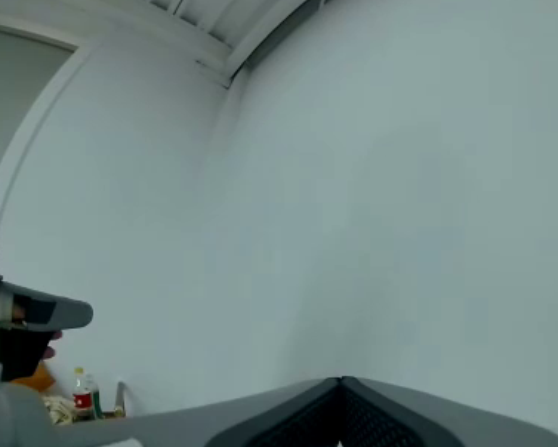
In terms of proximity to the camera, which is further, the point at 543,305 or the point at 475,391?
the point at 475,391

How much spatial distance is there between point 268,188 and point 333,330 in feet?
1.64

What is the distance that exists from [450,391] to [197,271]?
1.12 metres

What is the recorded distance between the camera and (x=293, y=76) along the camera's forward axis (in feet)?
3.08

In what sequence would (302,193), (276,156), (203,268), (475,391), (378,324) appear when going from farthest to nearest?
1. (203,268)
2. (276,156)
3. (302,193)
4. (378,324)
5. (475,391)

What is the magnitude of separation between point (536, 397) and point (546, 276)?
159 mm

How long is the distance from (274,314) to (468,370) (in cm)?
44.8

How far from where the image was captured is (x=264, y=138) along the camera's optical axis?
3.017ft

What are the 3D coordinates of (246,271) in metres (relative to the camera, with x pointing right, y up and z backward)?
(-0.105, -0.147, -0.707)

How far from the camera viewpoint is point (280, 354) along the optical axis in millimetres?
488

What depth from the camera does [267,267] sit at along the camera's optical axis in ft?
2.05

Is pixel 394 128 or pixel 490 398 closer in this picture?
pixel 490 398

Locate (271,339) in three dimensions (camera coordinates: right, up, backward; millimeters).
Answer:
(-30, -291, -529)

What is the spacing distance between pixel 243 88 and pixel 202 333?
151.8 cm

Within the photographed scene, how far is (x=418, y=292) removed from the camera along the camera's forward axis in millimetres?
280

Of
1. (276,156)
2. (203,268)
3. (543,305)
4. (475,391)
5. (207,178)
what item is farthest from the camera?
(207,178)

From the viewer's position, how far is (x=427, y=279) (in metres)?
0.28

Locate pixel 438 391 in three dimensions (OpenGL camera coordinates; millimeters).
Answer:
(213, -233, -200)

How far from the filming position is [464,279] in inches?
9.08

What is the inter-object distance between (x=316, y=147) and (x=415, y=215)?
1.207 feet

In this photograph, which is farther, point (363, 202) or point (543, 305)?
point (363, 202)

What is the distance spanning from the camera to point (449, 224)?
0.27 meters

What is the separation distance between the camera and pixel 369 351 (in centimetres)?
31.4
